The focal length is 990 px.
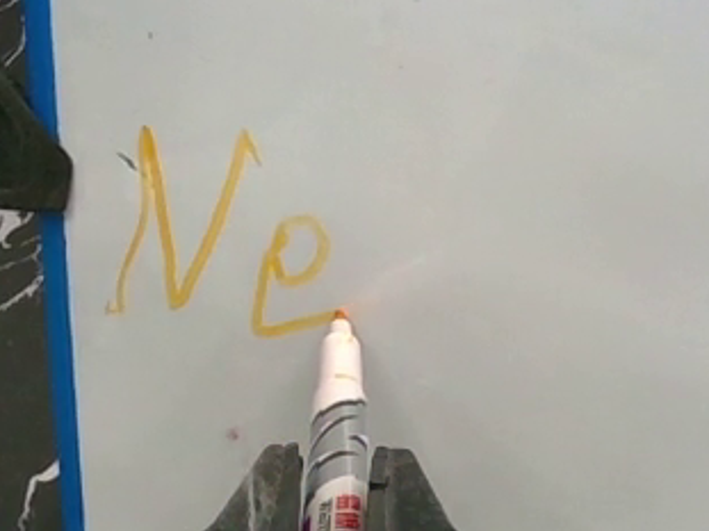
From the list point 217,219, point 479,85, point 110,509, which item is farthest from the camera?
point 110,509

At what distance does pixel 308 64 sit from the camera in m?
0.187

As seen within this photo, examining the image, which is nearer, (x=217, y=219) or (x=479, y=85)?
(x=479, y=85)

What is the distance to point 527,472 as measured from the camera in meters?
0.207

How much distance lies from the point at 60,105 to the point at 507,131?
8.9 centimetres

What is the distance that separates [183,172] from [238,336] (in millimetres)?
37

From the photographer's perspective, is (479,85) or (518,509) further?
(518,509)

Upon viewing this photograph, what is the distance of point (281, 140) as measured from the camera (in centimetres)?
19.3

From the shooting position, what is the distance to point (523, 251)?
0.628ft

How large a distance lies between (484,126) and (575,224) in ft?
0.083

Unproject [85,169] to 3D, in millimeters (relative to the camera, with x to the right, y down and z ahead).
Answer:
(-55, -19, 206)

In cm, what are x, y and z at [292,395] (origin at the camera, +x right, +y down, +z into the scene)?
(-1.3, 2.8, 21.5)

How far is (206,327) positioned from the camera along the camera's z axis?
0.213 meters

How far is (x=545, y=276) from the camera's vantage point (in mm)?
192

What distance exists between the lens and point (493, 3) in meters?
0.176

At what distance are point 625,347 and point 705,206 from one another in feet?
0.105

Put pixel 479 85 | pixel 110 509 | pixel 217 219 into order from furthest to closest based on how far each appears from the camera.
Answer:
pixel 110 509, pixel 217 219, pixel 479 85

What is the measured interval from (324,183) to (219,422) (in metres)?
0.062

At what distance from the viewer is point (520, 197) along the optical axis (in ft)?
0.616

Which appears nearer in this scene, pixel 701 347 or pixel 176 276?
pixel 701 347

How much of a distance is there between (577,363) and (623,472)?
0.027 metres

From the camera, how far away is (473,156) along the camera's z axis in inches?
7.36

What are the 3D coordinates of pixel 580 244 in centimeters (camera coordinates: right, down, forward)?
(4.3, -0.4, 18.8)
